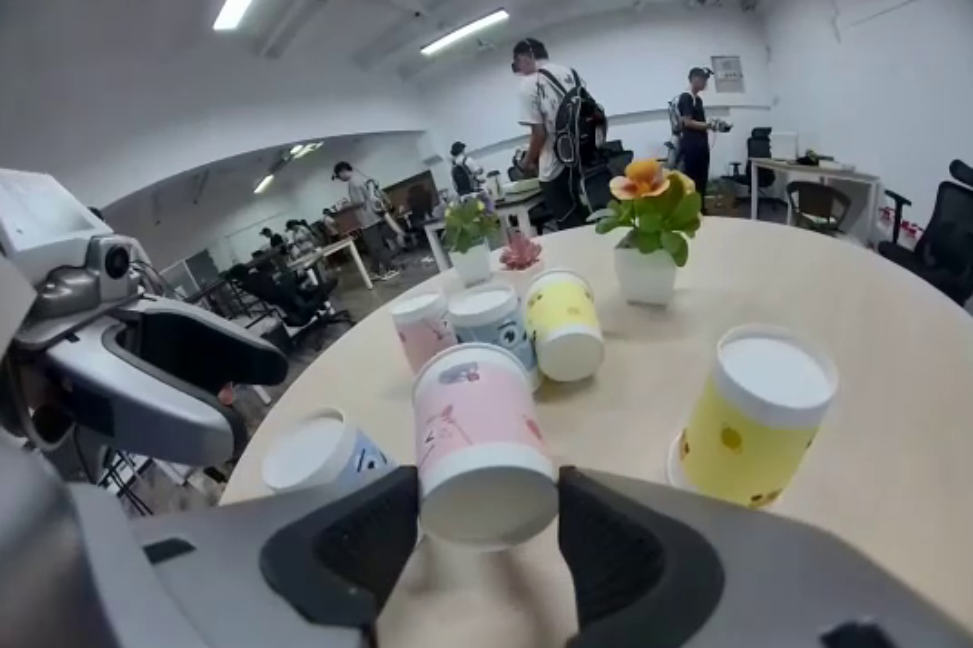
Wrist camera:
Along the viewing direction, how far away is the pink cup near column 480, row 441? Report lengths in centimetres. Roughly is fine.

Somewhere near 9 centimetres.

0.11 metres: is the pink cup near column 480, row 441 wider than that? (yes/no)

No.

